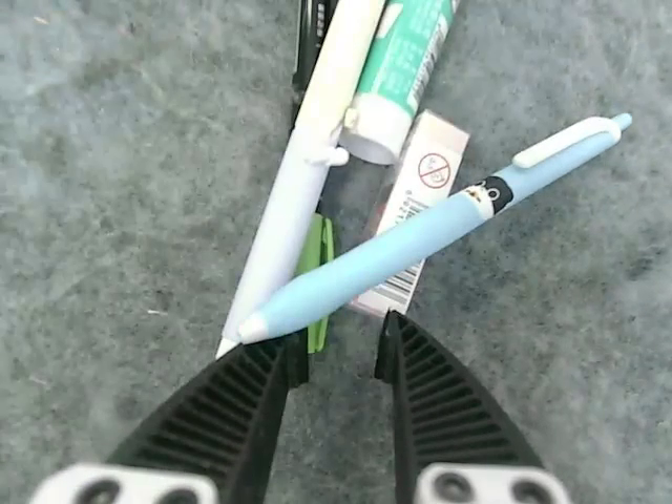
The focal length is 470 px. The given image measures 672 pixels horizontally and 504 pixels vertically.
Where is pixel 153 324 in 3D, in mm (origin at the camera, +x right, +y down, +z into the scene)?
(-52, 20, 128)

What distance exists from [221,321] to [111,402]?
0.034 meters

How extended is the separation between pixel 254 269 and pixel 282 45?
7.0 centimetres

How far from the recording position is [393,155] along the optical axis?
127mm

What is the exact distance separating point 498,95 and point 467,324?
0.073 m

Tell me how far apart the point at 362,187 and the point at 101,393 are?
0.091m

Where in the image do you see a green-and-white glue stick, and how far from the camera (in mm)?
[405, 64], 125 mm

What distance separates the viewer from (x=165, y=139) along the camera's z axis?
5.24 inches

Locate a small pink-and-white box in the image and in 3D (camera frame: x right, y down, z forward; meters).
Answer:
(419, 206), at (0.020, -0.012, 0.127)

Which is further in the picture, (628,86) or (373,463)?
(628,86)

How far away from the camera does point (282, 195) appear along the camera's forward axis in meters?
0.117

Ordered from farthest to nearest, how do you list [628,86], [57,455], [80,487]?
[628,86], [57,455], [80,487]

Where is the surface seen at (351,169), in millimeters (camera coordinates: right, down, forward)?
(2, -25, 141)

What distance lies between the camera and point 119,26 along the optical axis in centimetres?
13.4

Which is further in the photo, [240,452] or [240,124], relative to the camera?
[240,124]

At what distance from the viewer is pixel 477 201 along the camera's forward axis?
0.122 meters

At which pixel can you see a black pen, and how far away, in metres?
(313, 33), 0.130 metres

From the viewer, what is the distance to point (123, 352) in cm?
12.7

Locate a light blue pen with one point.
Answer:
(421,237)

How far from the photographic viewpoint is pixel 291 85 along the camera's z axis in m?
0.140

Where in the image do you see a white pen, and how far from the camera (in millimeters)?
(305, 167), 117 millimeters

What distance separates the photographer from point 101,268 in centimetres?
12.8
